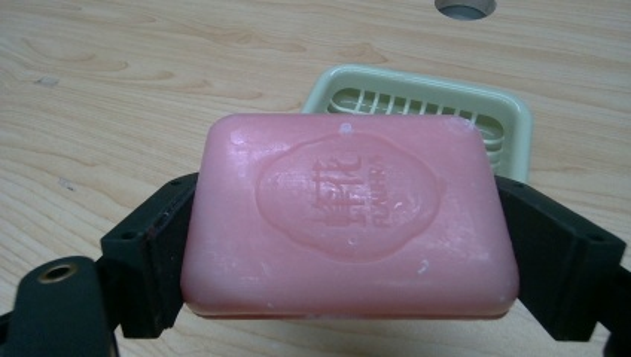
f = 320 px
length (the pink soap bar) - 7.1 cm
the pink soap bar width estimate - 4.7 cm
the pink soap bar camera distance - 7.1 cm
